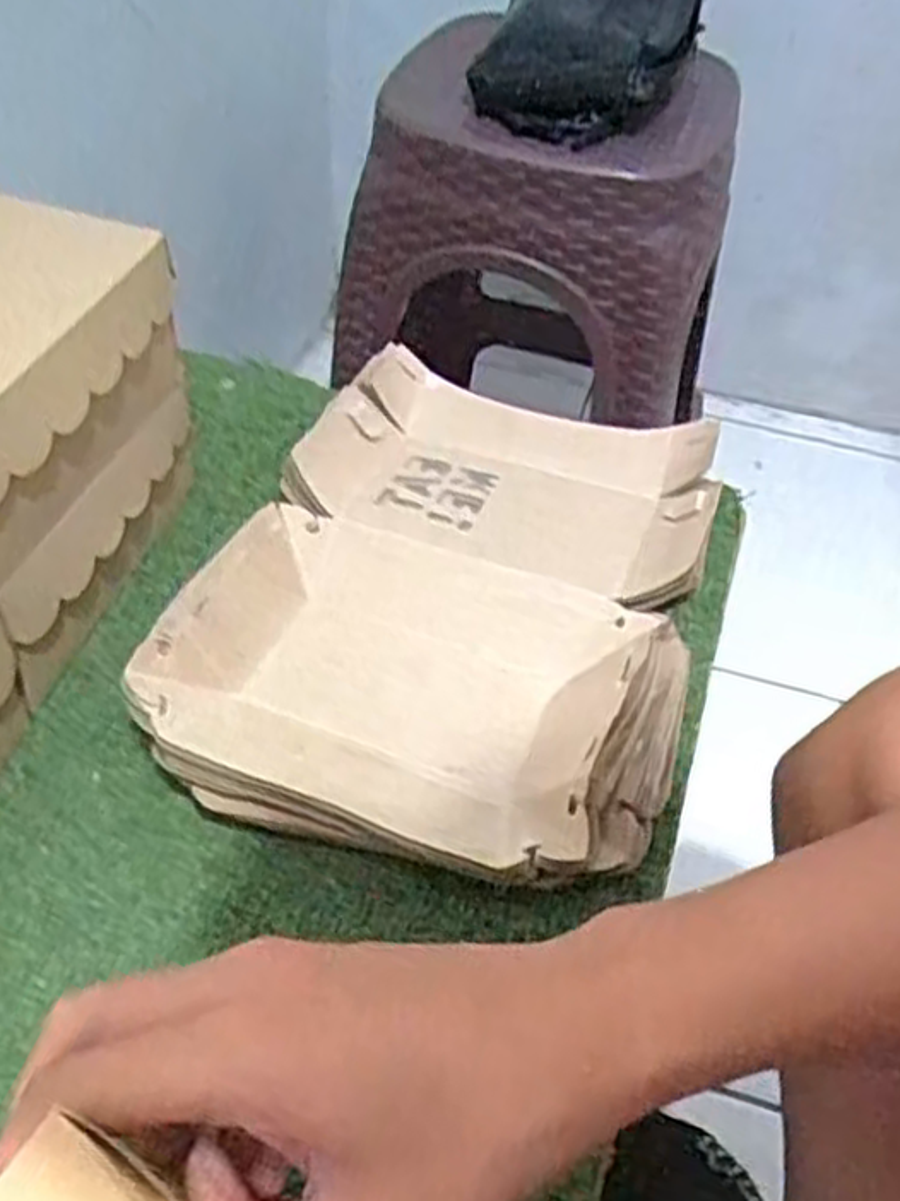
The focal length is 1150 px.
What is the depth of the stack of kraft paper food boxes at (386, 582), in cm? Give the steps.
Opposite edges: (126, 664), (669, 796)
Physical size ≈ 25.7 cm
Apparent size = √((669 − 126)² + (796 − 664)²) = 559 px
Depth = focal length × physical size ÷ apparent size = 1150 × 25.7 ÷ 559 = 52.9 cm
